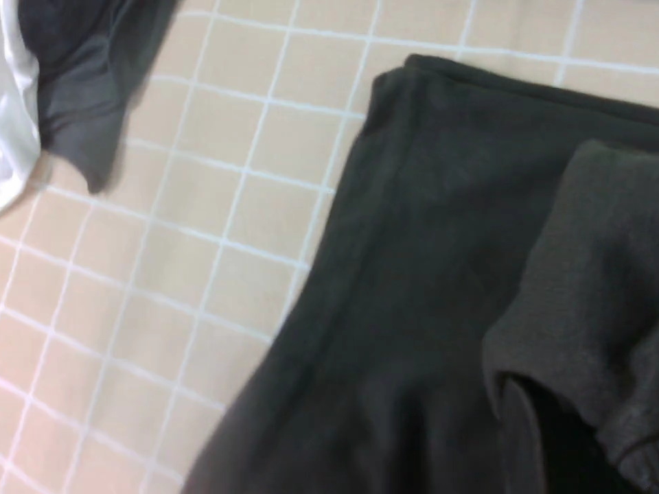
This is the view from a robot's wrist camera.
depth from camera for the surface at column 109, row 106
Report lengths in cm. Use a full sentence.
The range from the camera to the surface at column 109, row 106 is 38.1 cm.
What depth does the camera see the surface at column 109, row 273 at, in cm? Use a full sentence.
Looking through the camera, the surface at column 109, row 273 is about 36.4 cm away.
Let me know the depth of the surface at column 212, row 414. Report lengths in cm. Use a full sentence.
Seen from the camera, the surface at column 212, row 414 lies at a depth of 31.6 cm.
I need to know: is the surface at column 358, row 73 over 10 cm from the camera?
Yes
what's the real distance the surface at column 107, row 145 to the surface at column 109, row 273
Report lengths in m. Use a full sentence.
Measured in 3D, the distance from the surface at column 107, row 145 to the surface at column 109, row 273 is 0.079 m.
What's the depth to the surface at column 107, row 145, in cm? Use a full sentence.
From where the picture was taken, the surface at column 107, row 145 is about 38.1 cm away.
